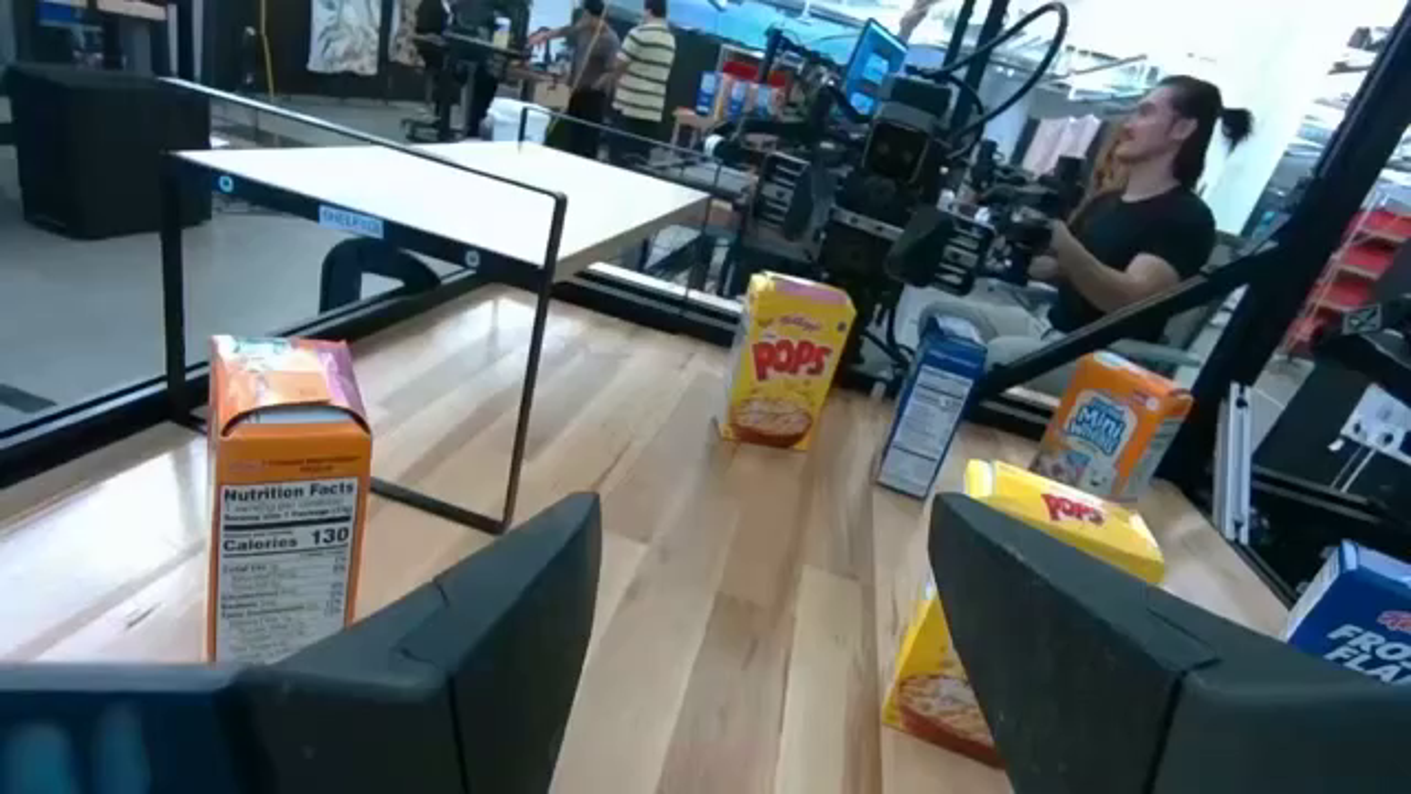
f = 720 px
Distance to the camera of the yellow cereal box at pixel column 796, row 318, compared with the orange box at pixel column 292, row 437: farther.
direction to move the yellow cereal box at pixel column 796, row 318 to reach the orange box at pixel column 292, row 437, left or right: left
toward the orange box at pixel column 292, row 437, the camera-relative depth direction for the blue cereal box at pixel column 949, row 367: closer
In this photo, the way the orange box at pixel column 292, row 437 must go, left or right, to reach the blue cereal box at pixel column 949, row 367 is right.
